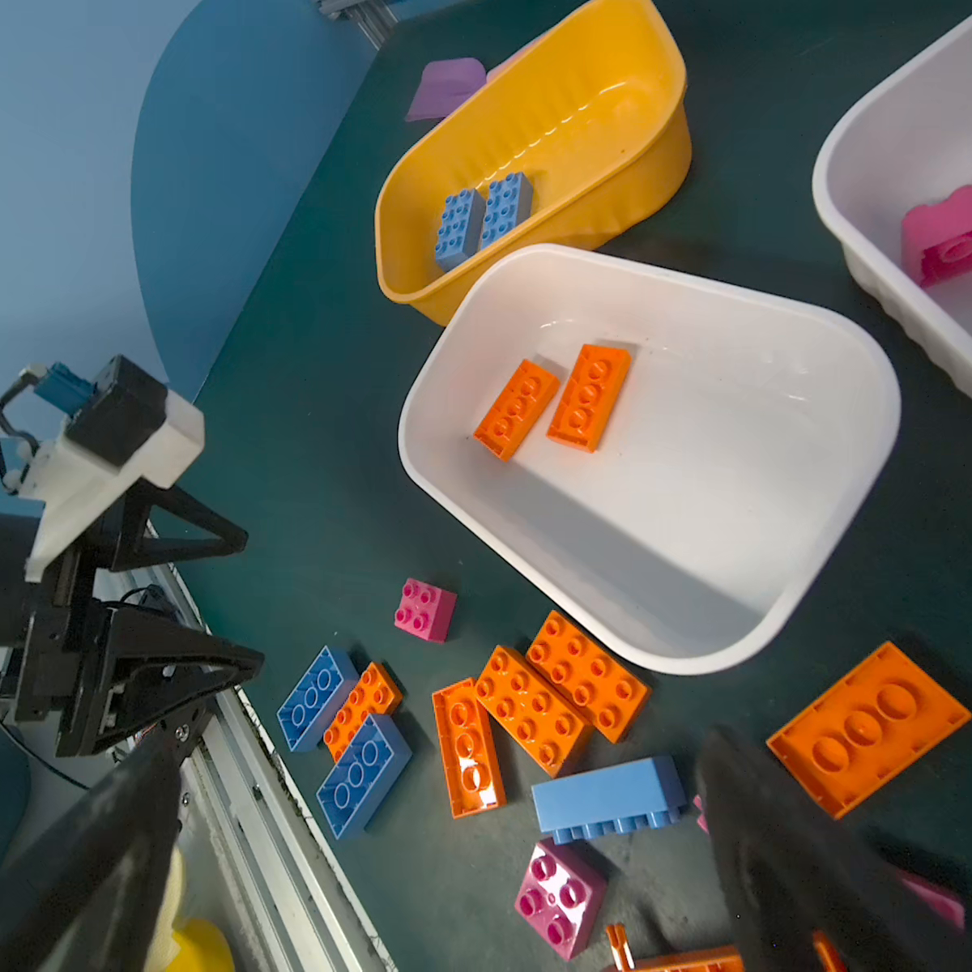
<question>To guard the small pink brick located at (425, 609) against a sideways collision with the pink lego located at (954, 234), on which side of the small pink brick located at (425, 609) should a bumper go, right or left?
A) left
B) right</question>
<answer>B</answer>
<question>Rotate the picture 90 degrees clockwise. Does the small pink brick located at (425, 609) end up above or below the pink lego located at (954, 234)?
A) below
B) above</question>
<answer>B</answer>
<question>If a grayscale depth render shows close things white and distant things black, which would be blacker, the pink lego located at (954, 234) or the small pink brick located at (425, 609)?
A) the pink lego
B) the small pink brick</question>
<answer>B</answer>
